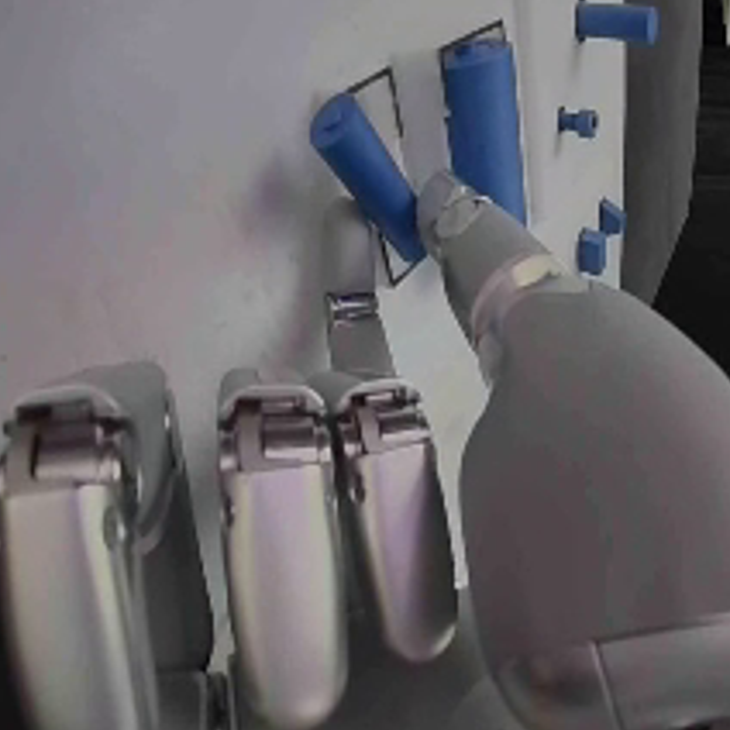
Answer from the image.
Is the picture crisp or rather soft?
It is rather soft, with little fine detail.
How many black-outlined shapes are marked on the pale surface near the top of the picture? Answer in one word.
Two
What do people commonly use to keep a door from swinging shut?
A doorstop
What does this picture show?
A grey metallic robot hand pinches a blue cylinder above a pale surface, with other blue pieces nearby.
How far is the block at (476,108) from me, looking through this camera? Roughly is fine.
14 cm
